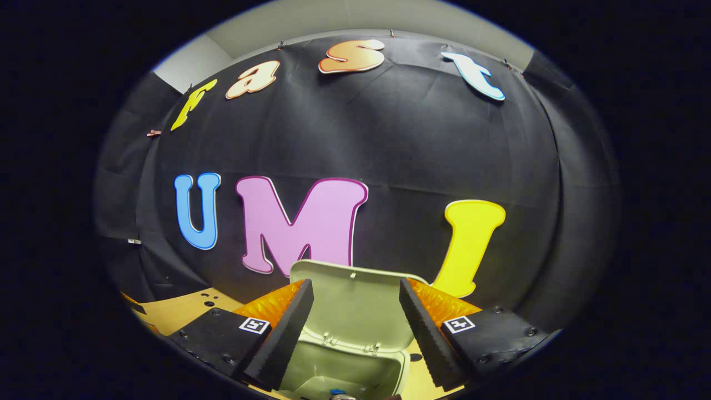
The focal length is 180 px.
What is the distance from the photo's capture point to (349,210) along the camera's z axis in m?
0.373

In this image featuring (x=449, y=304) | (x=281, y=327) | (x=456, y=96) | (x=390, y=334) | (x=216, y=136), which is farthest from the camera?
(x=216, y=136)

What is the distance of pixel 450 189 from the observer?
0.331 meters

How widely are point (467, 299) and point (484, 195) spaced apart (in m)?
0.319

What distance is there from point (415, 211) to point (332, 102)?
35.1cm

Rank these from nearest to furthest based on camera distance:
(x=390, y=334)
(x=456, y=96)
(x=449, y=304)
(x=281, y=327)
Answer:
(x=281, y=327)
(x=449, y=304)
(x=390, y=334)
(x=456, y=96)

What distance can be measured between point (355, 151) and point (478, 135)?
11.59 inches

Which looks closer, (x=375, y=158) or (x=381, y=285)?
(x=381, y=285)

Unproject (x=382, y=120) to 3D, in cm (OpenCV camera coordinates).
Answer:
(5.7, -21.2, 34.6)

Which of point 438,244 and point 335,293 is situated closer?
point 335,293

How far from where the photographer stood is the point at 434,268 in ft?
1.166

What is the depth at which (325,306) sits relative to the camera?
0.711ft

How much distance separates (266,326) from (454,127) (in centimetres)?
45.5

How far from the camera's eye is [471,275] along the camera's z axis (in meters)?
0.337

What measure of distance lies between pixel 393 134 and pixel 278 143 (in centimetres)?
27.8

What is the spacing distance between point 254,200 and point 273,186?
0.071 metres

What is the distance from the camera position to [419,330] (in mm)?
76

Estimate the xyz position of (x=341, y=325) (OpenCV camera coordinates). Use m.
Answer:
(-0.022, 0.208, 0.211)

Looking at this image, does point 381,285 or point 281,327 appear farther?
point 381,285

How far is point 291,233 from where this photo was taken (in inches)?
15.73

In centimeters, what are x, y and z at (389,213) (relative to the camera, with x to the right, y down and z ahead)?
(6.7, 1.7, 36.1)

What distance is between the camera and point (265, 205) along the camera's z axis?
0.402 meters

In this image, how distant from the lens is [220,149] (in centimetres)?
41.0
